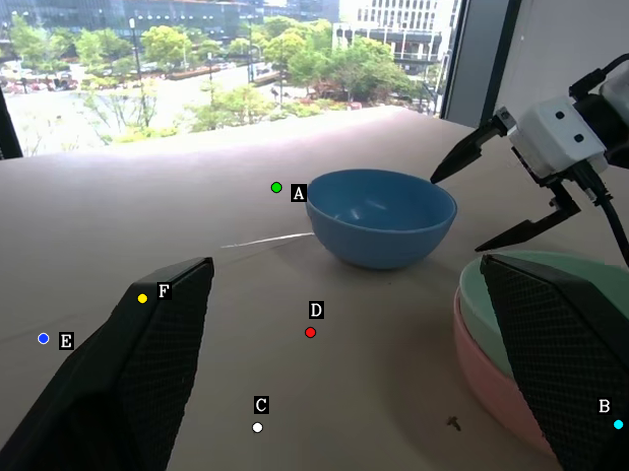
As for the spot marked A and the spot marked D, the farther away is the spot marked A.
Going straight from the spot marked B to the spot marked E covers 0.31 m.
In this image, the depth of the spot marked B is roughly 0.06 m.
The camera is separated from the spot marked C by 0.21 m.
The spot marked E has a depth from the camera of 0.26 m.
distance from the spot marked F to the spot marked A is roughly 0.42 m
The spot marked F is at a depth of 0.07 m.
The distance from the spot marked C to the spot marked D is 0.08 m.
